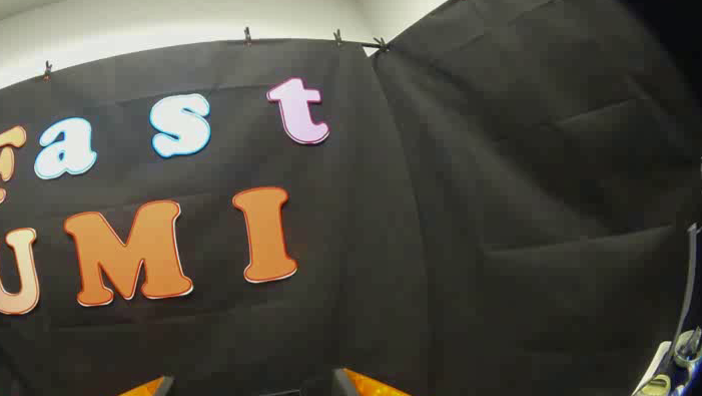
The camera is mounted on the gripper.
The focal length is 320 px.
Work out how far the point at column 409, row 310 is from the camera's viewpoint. 43.0 in
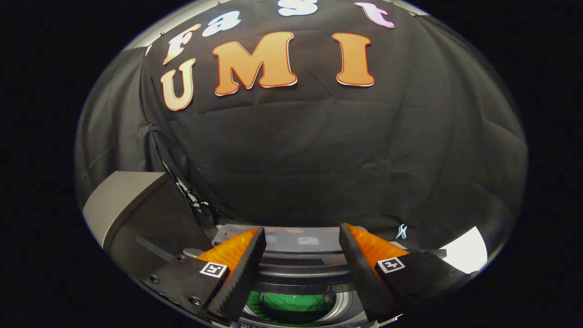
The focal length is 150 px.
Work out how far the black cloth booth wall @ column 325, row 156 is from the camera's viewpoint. 28.7 in
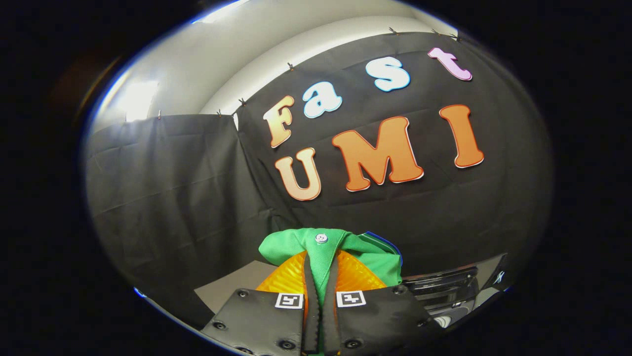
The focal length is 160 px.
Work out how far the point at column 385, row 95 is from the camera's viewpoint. 23.8 in
